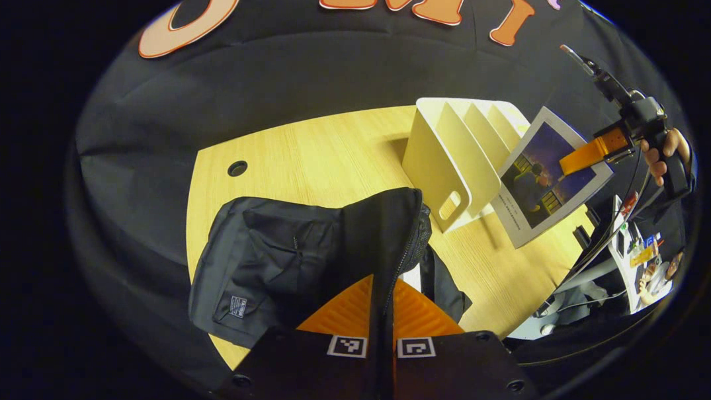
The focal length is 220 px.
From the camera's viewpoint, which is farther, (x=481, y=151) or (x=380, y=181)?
(x=380, y=181)

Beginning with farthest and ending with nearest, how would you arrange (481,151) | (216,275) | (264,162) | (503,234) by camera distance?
1. (264,162)
2. (503,234)
3. (481,151)
4. (216,275)

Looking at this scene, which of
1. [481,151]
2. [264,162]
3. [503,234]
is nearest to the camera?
[481,151]

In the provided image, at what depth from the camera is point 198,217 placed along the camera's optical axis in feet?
1.28

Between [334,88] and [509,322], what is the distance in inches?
29.97

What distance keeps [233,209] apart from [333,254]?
7.82 inches

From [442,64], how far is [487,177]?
0.44m

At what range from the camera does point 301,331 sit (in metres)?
0.07

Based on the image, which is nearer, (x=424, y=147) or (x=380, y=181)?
(x=424, y=147)

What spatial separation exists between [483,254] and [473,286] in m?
0.08

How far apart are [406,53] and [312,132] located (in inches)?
14.09

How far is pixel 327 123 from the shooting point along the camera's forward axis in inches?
22.74

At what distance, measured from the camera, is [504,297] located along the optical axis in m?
0.32

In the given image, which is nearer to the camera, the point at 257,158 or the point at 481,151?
the point at 481,151

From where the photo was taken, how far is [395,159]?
0.51 metres

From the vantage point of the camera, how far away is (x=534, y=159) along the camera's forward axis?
0.25 m

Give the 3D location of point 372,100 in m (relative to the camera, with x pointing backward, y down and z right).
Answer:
(-0.572, -0.342, 0.043)

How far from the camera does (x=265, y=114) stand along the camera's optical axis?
49.2 cm

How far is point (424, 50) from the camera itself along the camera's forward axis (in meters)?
0.41

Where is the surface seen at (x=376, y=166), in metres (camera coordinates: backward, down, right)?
(-0.493, -0.089, 0.049)

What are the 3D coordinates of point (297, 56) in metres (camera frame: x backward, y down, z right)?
(-0.352, -0.354, -0.141)

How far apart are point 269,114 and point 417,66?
1.439 feet

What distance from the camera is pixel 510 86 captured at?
1.954 feet
